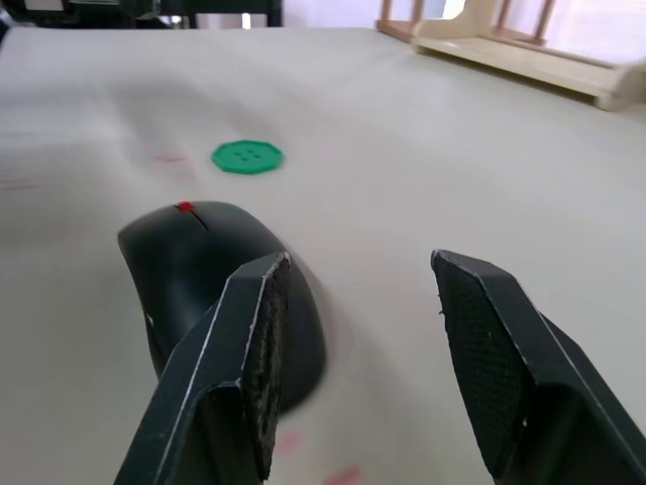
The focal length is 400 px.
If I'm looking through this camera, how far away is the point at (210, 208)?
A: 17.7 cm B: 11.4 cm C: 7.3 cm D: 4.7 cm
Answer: A
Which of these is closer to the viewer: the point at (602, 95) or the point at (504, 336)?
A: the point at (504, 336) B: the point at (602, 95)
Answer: A
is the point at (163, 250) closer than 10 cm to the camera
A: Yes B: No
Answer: B
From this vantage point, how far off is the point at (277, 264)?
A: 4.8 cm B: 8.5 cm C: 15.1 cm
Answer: B
